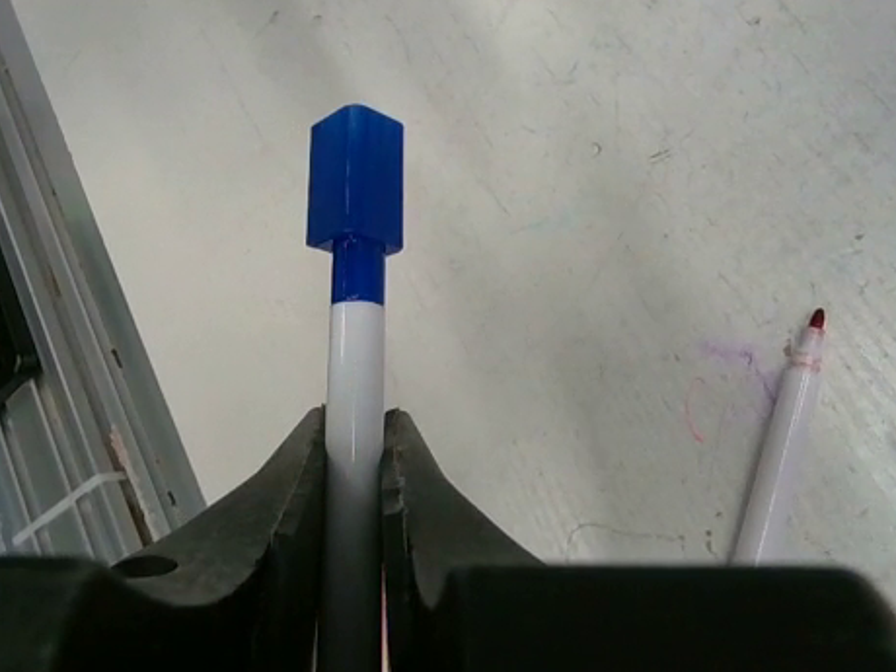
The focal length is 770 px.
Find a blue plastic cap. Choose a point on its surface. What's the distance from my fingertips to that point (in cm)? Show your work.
Where the fingertips would meet: at (359, 429), depth ~ 14.9 cm
Blue plastic cap: at (359, 143), depth ~ 12.3 cm
Forward = object depth - fingertip depth = 12.3 - 14.9 = -2.6 cm
Right of the fingertips ~ 0.1 cm
Down from the fingertips ~ -4.9 cm
Total distance = sqrt(forward**2 + right**2 + down**2) = sqrt((-2.6)**2 + 0.1**2 + (-4.9)**2) = 5.5 cm
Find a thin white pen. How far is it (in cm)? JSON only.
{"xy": [770, 499], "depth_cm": 20.1}
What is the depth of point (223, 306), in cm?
29.9
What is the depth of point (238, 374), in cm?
29.3
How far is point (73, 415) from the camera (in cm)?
34.0
